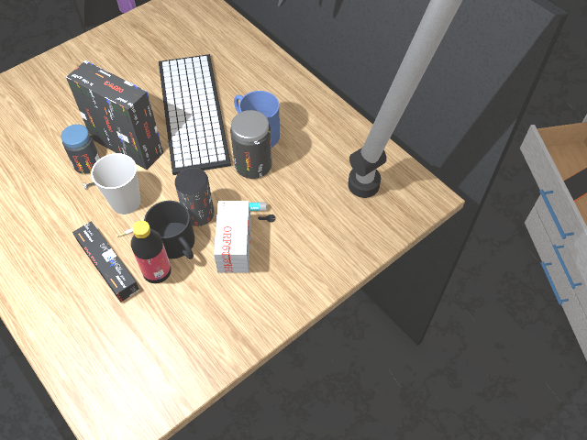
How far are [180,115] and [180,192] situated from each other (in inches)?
12.28

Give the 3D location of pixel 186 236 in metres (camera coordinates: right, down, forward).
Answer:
(-0.211, 0.032, 1.239)

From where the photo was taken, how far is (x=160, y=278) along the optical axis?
48.44 inches

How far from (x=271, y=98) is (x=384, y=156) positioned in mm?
296

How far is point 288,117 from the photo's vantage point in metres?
1.486

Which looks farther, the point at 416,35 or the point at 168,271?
the point at 168,271

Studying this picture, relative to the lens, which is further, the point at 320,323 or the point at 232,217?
the point at 320,323

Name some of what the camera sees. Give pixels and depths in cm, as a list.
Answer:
- jar (80, 148): 132.1 cm
- box (105, 261): 122.9 cm

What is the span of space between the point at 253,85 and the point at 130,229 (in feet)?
1.599

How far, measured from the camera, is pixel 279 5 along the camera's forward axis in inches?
50.02

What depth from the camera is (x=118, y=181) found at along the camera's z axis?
1339 millimetres

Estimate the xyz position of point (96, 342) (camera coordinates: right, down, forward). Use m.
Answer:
(-0.368, 0.229, 1.176)

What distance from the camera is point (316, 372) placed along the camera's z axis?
2.065 metres

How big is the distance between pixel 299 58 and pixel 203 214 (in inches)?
24.36

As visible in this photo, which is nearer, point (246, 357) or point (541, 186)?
point (246, 357)

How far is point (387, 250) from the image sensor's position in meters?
1.286

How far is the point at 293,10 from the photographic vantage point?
158.0 centimetres

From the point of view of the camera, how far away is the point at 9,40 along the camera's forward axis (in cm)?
294.3
